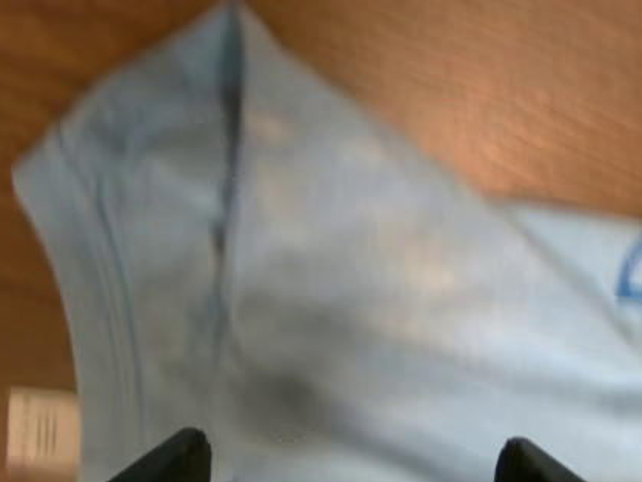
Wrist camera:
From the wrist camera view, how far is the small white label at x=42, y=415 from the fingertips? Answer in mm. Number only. 125
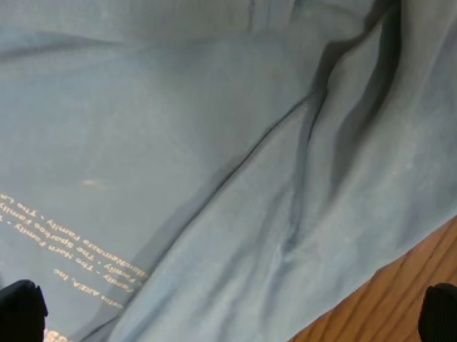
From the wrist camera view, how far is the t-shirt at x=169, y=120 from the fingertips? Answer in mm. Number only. 130
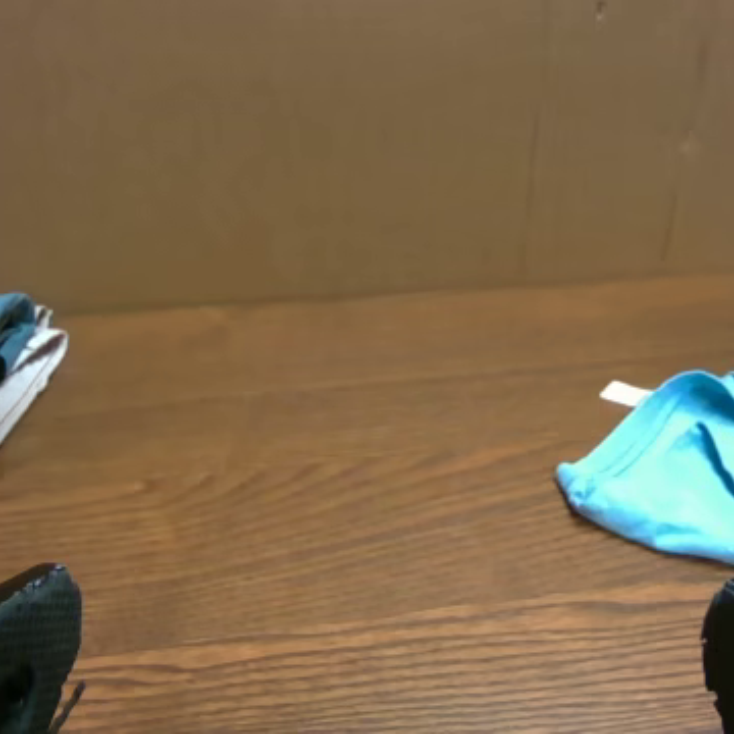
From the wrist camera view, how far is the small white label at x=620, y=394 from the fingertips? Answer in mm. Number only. 405
